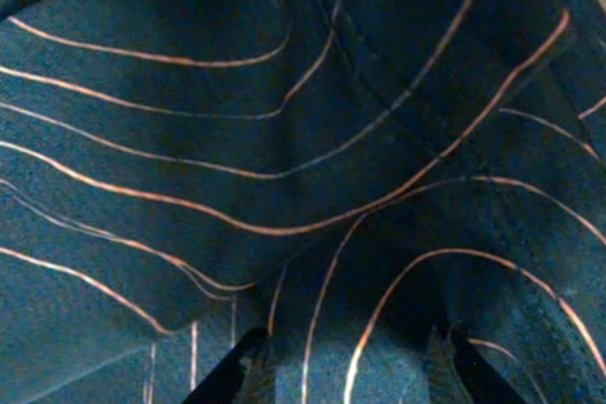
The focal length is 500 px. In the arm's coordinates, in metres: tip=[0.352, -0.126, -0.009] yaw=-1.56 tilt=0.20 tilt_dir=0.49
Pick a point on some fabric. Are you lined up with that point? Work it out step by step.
Fabric: at (286, 122)
Going straight down, the gripper lands at: (347, 365)
Error right in the image ~ -0.012 m
Error up in the image ~ 0.046 m
Image right, in the arm's axes = (cos(yaw), sin(yaw)) = (cos(-1.56), sin(-1.56)) = (0.011, -1.000)
Image up, in the arm's axes = (-sin(yaw), cos(yaw)) = (1.000, 0.011)
Move = error right * image right + error up * image up = -0.012 * (0.011, -1.000) + 0.046 * (1.000, 0.011) = (0.046, 0.013) m
Target = tip + move = (0.352, -0.126) + (0.046, 0.013) = (0.398, -0.113) m
Distance to move = sqrt(0.046**2 + 0.013**2) = 0.048 m
Lined up (within 0.02 m)? 0.048 >= 0.02, so no
